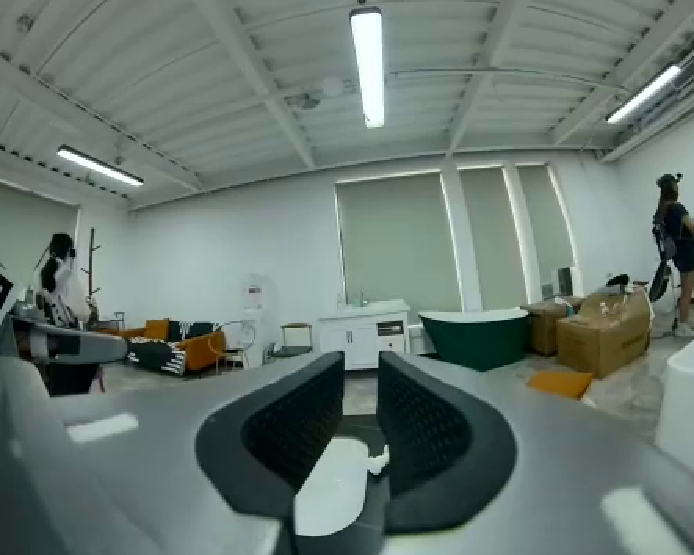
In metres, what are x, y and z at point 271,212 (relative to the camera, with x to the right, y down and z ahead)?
(-1.092, -0.914, 3.254)

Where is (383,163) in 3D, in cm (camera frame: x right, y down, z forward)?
(50.5, -158.7, 305.7)

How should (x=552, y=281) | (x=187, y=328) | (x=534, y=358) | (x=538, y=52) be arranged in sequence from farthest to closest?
(x=187, y=328) → (x=552, y=281) → (x=534, y=358) → (x=538, y=52)

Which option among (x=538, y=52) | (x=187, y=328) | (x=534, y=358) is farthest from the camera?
(x=187, y=328)

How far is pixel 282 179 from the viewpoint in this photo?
3.246 metres

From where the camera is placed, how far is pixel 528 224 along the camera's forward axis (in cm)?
268.8

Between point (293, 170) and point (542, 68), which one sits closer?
point (542, 68)

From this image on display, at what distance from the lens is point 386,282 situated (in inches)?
122.56

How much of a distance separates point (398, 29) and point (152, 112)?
2.370m

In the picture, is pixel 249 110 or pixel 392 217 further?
pixel 392 217

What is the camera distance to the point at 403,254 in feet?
10.099

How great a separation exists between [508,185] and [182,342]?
16.085 feet

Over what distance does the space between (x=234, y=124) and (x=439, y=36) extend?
2148 millimetres

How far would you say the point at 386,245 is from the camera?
3118 millimetres

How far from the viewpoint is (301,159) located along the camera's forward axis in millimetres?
2930

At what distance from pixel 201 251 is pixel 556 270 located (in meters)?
5.312

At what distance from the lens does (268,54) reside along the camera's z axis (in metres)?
1.270

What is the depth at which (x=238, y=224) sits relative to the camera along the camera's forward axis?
3315mm

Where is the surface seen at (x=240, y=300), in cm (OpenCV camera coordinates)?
(-150.1, 34.9, 325.8)

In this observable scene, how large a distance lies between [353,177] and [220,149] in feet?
5.941

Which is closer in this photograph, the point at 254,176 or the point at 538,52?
the point at 538,52

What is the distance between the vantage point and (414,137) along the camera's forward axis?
264.3 centimetres

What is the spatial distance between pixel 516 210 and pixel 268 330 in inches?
146.53
